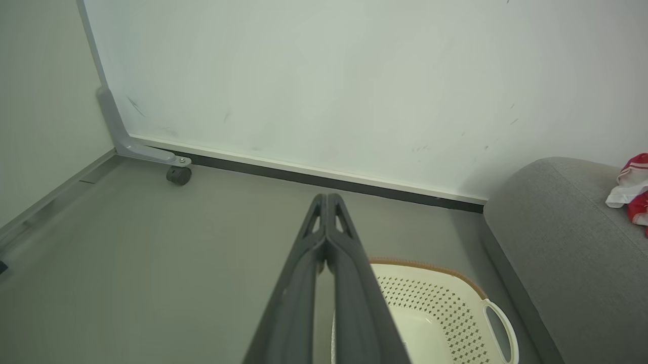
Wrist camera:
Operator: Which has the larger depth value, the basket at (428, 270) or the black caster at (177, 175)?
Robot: the black caster
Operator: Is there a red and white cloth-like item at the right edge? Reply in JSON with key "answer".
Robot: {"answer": "yes"}
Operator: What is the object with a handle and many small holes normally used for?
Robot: holding laundry or other items
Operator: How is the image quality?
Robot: slightly hazy and soft
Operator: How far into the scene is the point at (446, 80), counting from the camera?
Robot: 59.8cm
